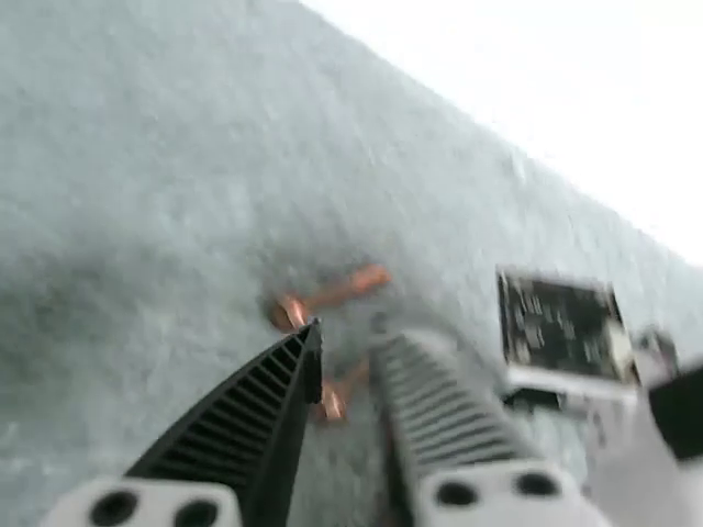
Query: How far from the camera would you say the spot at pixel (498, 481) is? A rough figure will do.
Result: About 3 in
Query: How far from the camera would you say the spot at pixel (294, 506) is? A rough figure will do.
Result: About 7 in
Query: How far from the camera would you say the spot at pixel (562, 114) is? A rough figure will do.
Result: About 16 in
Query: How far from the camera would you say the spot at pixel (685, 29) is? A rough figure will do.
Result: About 14 in
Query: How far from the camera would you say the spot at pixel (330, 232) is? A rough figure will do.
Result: About 10 in
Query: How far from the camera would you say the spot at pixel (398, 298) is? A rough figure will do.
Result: About 10 in
